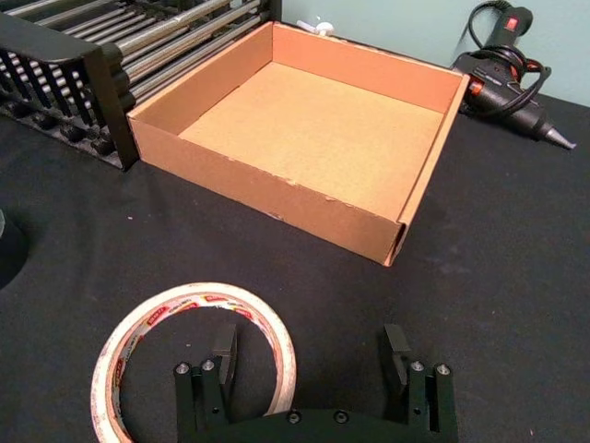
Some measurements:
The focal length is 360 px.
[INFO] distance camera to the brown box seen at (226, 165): 23 centimetres
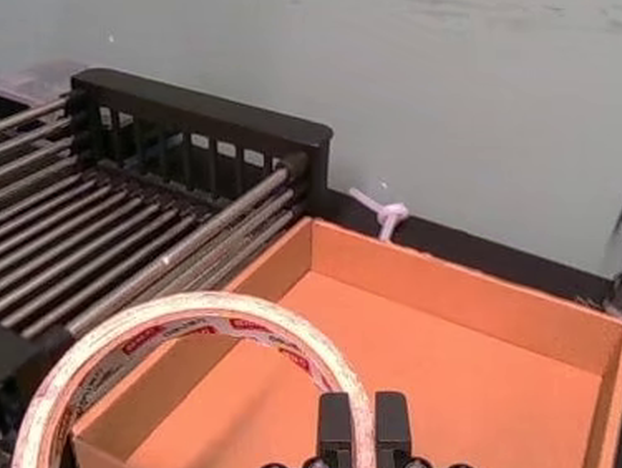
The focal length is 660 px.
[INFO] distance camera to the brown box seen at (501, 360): 36 centimetres
